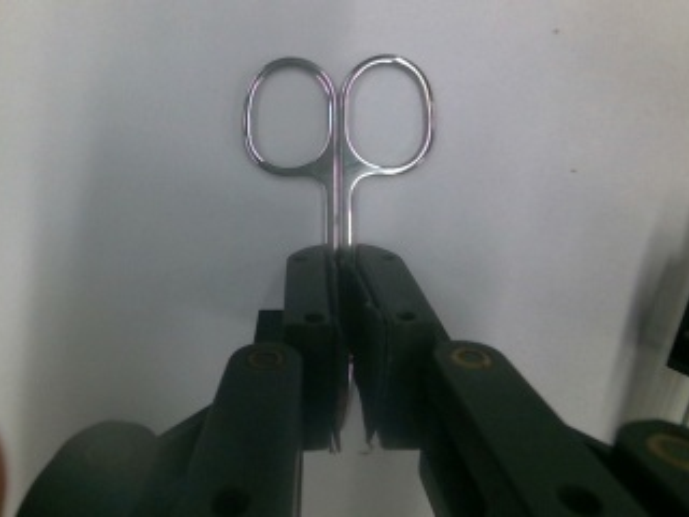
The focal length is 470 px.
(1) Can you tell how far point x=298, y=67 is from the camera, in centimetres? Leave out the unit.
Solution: 10.3
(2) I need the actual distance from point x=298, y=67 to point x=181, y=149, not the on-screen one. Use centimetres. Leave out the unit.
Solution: 3.2
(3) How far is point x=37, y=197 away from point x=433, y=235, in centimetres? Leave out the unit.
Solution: 9.3
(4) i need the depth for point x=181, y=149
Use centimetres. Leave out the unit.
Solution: 10.4
